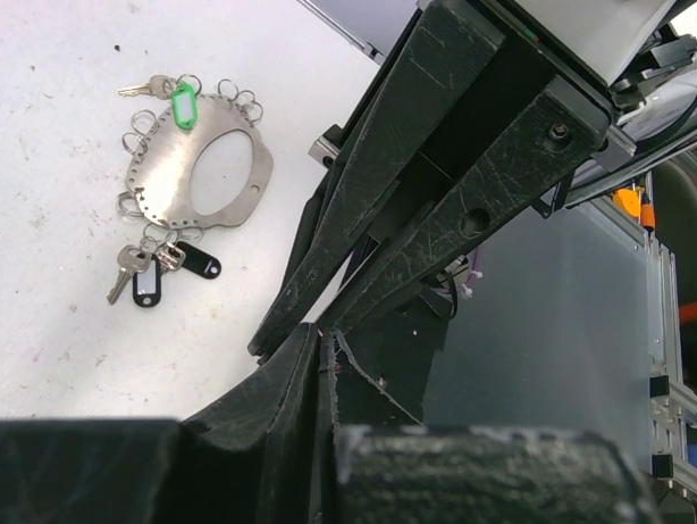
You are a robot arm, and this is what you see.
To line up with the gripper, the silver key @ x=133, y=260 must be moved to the right in this image.
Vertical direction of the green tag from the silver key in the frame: up
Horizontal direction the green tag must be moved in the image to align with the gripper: right.
